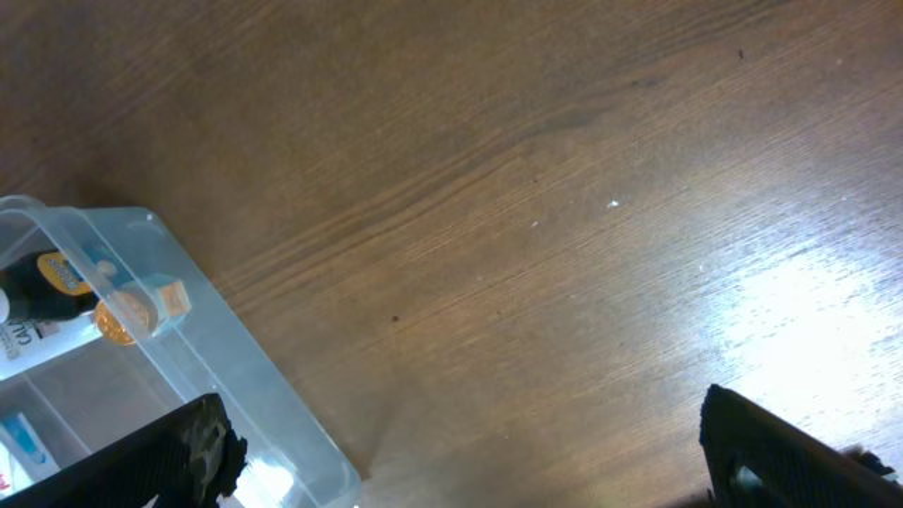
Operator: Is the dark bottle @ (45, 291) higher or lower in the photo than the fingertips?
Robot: higher
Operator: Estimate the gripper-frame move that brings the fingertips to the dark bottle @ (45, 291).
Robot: 271 millimeters left, 79 millimeters down and 193 millimeters forward
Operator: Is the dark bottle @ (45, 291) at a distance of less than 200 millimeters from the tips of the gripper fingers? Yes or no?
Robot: no
